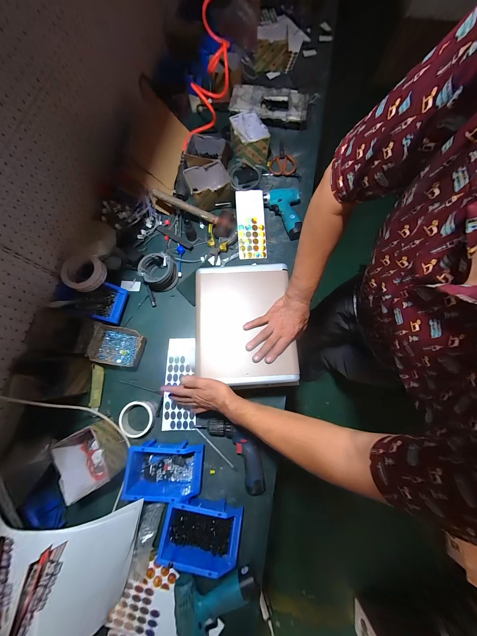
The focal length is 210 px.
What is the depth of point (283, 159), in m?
0.825
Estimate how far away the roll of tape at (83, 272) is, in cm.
61.2
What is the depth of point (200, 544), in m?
0.477
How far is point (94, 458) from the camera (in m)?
0.495
